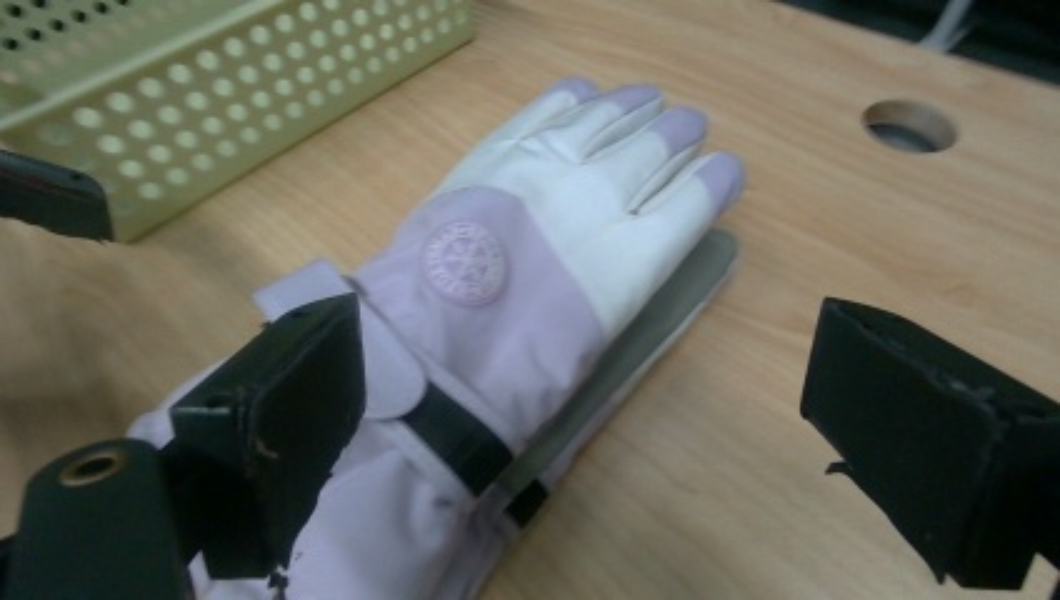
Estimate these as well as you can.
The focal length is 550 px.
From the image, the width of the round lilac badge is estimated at 2.6 cm.
